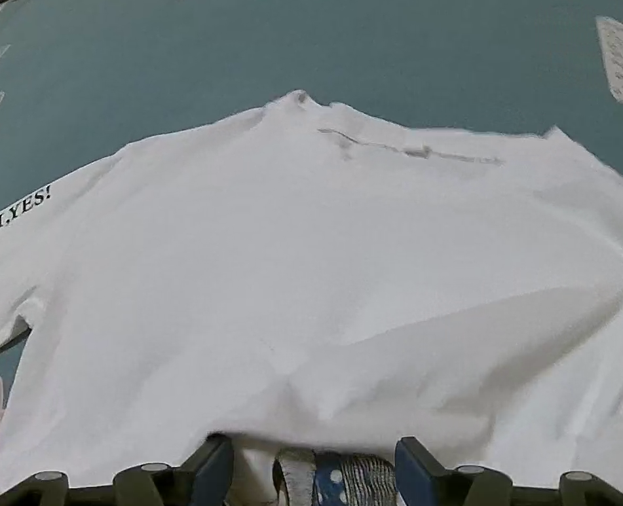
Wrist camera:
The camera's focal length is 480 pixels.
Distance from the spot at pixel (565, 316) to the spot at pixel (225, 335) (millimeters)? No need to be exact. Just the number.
175
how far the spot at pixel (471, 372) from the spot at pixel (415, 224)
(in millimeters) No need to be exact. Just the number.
110
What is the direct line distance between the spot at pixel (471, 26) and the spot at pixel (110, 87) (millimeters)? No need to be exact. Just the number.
347
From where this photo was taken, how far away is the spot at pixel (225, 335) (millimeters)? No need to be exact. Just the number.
255
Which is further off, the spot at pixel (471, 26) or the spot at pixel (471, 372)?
spot at pixel (471, 26)
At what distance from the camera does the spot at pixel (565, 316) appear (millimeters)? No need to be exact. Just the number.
212
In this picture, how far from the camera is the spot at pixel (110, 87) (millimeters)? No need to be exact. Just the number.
446
